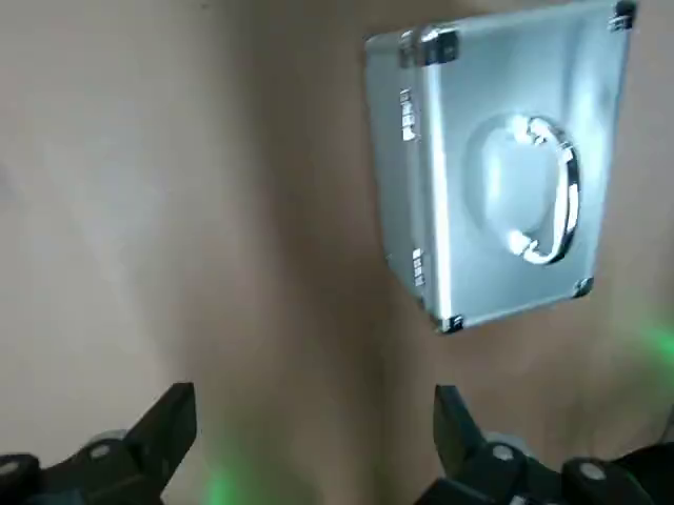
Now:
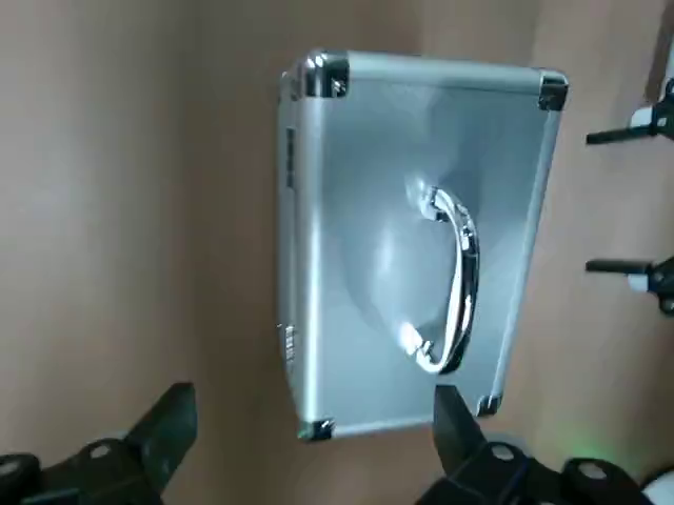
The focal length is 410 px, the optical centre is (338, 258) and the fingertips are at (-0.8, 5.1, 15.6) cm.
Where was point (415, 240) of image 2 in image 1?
[515, 162]
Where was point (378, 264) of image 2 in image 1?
[489, 187]
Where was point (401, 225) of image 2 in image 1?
[504, 152]
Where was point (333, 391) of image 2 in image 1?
[462, 293]
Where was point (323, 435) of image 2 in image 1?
[457, 326]
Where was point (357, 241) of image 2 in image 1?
[472, 172]
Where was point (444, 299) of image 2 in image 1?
[543, 205]
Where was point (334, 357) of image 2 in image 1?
[460, 265]
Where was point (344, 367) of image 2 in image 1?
[468, 273]
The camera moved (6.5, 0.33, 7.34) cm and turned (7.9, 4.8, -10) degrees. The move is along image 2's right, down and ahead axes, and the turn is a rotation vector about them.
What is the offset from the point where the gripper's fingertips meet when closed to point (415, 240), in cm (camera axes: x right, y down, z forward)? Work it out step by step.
Same point in image 1: (515, 162)
Lens distortion: small
With the camera's turn undone = (515, 162) rotated by (-7.9, -4.8, 10) degrees = (481, 249)
Parallax in x = 481 - 415 = 66 px
Pixels from centre = 481 - 338 = 143 px
Depth = (focal length * move right - pixels from centre * move ahead) / parallax = (410 * 6.5 - 143 * 7.34) / 66 = (2665 - 1049.62) / 66 = 1615.38 / 66 = 24.5 cm
Right of the camera = (x - centre x) * depth / focal length = (415 - 338) * 24.5 / 410 = 4.6 cm
Down from the camera = (y - centre y) * depth / focal length = (240 - 258) * 24.5 / 410 = -1.1 cm
Offset = (right, down, depth) - fingertips = (4.6, -1.1, 24.5) - (-0.8, 5.1, 15.6) = (5.4, -6.2, 8.9) cm
Between the fingers? no
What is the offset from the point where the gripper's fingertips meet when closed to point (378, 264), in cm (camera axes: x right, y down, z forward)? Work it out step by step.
Same point in image 1: (489, 187)
Lens distortion: small
With the camera's turn undone = (489, 187) rotated by (-7.9, -4.8, 10) degrees = (455, 268)
Parallax in x = 455 - 378 = 77 px
Pixels from centre = 455 - 338 = 117 px
Depth = (focal length * move right - pixels from centre * move ahead) / parallax = (410 * 6.5 - 117 * 7.34) / 77 = (2665 - 858.78) / 77 = 1806.22 / 77 = 23.5 cm
Right of the camera = (x - centre x) * depth / focal length = (378 - 338) * 23.5 / 410 = 2.3 cm
Down from the camera = (y - centre y) * depth / focal length = (264 - 258) * 23.5 / 410 = 0.3 cm
Offset = (right, down, depth) - fingertips = (2.3, 0.3, 23.5) - (-0.8, 5.1, 15.6) = (3.1, -4.8, 7.9) cm
Between the fingers? no
